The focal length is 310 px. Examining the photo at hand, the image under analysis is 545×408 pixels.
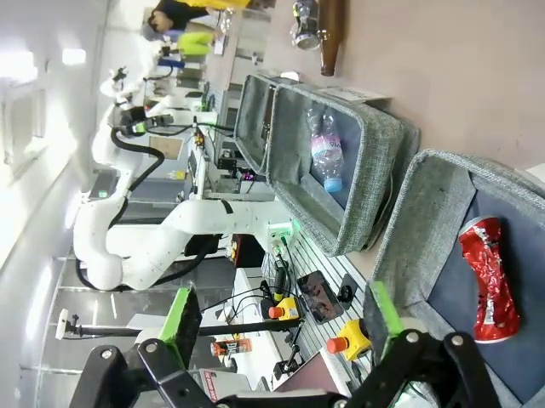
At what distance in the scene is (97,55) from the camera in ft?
13.02

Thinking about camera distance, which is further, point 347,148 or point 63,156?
point 63,156

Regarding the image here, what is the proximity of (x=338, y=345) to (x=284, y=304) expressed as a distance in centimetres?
35.7

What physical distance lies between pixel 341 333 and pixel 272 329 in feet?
0.61

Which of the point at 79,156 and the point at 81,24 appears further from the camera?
the point at 79,156

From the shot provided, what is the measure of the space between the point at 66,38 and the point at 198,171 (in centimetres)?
290.5

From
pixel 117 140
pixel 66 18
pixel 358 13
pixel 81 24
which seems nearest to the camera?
pixel 358 13

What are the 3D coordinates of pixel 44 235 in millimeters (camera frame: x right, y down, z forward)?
(-2741, 300, 2982)

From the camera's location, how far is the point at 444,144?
345 mm

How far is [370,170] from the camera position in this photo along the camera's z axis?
0.38 metres

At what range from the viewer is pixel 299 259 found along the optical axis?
1001mm

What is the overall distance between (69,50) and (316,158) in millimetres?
4309

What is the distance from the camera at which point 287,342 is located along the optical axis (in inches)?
39.00

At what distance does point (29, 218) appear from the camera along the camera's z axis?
2.63 m

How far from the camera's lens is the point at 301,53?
2.332 feet

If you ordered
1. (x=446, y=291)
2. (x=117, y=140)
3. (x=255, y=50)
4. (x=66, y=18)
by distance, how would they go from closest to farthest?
1. (x=446, y=291)
2. (x=117, y=140)
3. (x=255, y=50)
4. (x=66, y=18)

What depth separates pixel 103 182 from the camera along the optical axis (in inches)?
203.78

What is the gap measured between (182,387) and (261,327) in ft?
2.35

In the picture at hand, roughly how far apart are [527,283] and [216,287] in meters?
3.74

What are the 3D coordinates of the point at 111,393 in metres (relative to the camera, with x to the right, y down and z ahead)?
(-0.053, 0.060, 0.078)

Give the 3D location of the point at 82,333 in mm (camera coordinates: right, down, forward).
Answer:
(-433, 281, 566)

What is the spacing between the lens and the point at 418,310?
1.195 ft

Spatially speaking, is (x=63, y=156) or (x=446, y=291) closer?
(x=446, y=291)
